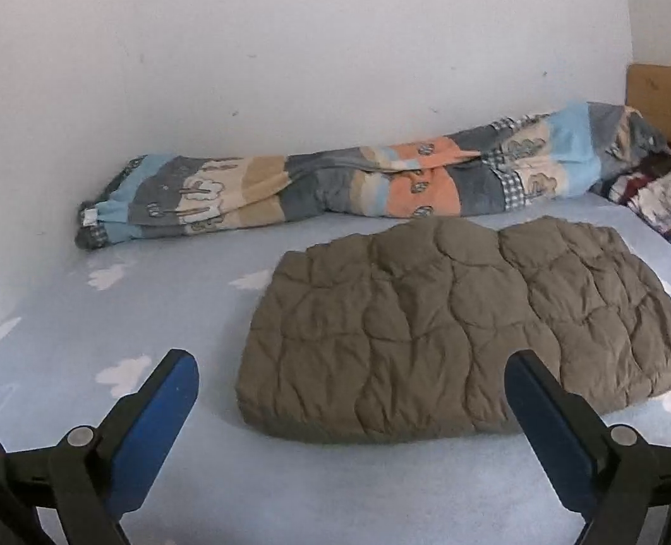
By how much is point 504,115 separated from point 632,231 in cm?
72.8

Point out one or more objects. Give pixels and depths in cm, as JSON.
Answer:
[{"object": "blue bed sheet", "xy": [368, 516], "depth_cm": 29.9}, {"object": "brown quilted jacket", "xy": [466, 327], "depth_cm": 37.0}]

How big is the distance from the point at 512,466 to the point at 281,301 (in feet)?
1.051

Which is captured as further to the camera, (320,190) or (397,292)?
(320,190)

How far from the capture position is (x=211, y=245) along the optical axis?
2.976 ft

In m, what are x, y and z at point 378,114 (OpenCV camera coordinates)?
(0.150, -0.553, 1.283)

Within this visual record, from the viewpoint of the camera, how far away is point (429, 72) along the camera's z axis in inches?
47.14

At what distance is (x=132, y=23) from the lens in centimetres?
110.5

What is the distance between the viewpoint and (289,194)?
3.117ft

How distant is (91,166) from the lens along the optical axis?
3.322ft

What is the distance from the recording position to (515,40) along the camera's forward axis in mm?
1100

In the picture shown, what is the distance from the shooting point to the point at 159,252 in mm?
910

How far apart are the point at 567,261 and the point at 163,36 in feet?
4.812

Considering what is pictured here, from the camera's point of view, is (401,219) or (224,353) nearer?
(224,353)

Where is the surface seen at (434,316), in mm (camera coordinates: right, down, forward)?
(100, 46, 388)

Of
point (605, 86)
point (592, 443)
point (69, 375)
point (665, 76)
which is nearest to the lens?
point (592, 443)

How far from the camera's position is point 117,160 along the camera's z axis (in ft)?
3.760

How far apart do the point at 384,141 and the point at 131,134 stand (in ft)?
3.053
